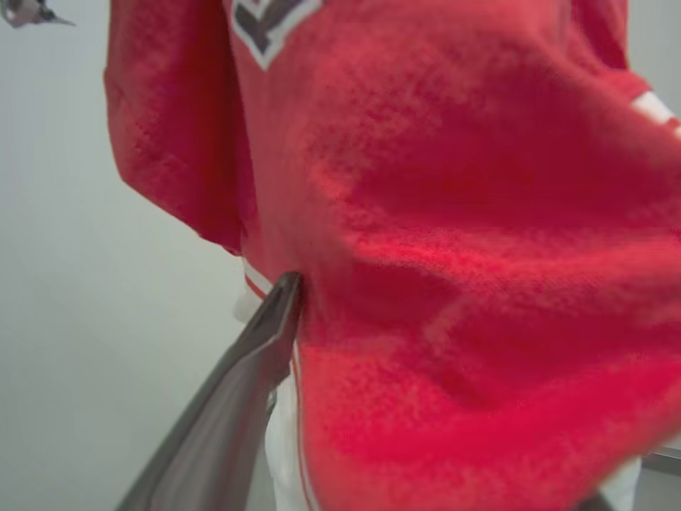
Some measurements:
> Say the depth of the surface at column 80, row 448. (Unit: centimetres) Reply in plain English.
That's 48.8 cm.
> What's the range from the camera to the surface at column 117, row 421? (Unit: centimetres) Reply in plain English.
It's about 52.9 cm away.
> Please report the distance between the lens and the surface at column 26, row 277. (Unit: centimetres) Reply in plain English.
Somewhere near 45.1 cm.
